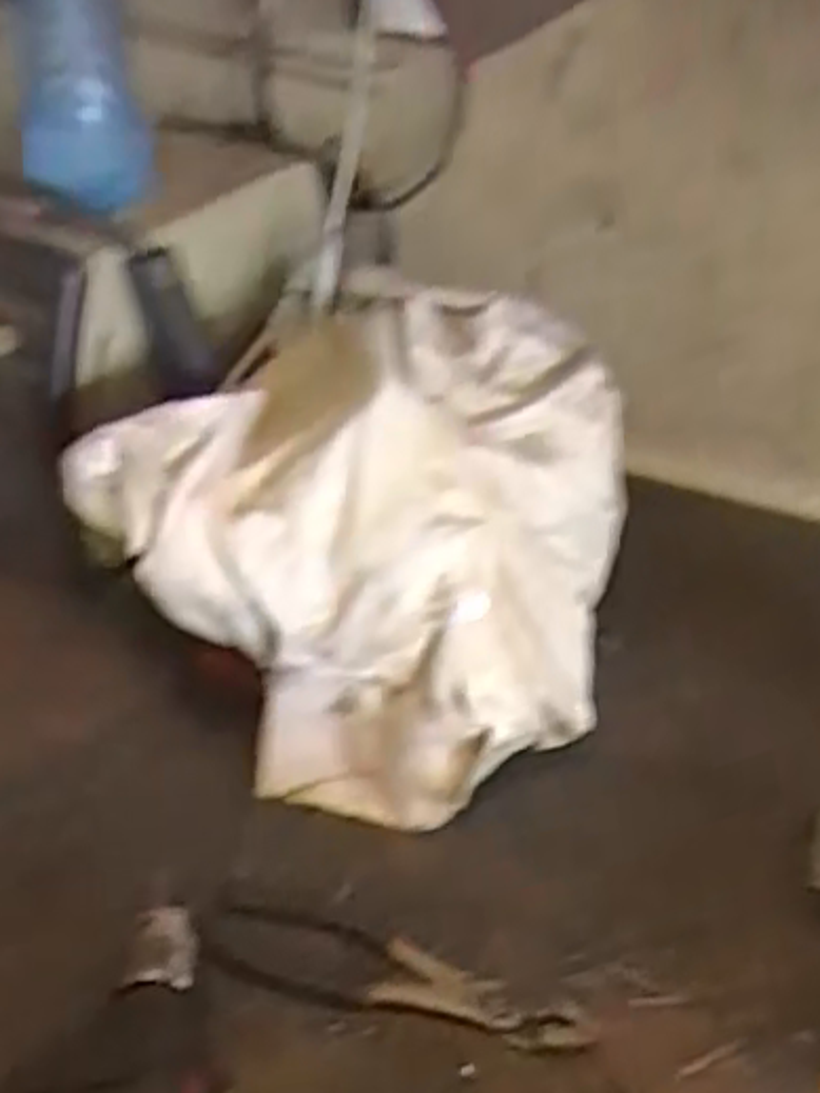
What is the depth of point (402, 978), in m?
0.62
